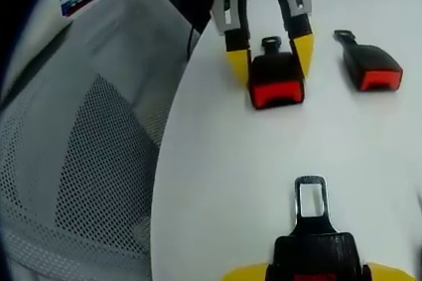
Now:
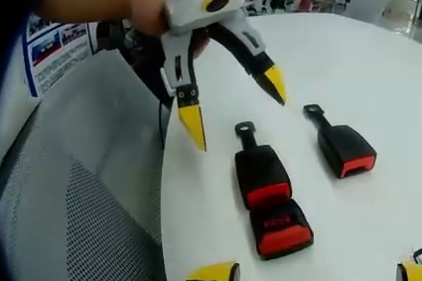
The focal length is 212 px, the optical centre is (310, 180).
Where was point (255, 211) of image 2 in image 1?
[258, 102]
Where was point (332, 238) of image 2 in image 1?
[338, 143]
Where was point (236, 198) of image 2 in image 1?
[246, 99]
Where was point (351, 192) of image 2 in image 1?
[371, 105]
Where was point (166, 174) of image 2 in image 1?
[184, 80]
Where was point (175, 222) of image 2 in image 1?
[180, 118]
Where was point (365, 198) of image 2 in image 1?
[385, 114]
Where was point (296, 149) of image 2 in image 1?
[319, 63]
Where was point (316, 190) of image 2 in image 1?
[331, 97]
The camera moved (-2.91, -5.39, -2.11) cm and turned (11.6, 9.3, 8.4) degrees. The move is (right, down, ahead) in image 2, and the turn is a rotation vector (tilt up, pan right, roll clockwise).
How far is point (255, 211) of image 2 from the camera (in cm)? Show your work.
In image 1: (258, 102)
Lens distortion: too large to triangulate
Depth ≈ 19.4 cm
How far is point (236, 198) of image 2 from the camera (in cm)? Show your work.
In image 1: (246, 99)
Lens distortion: too large to triangulate
Depth ≈ 22.6 cm
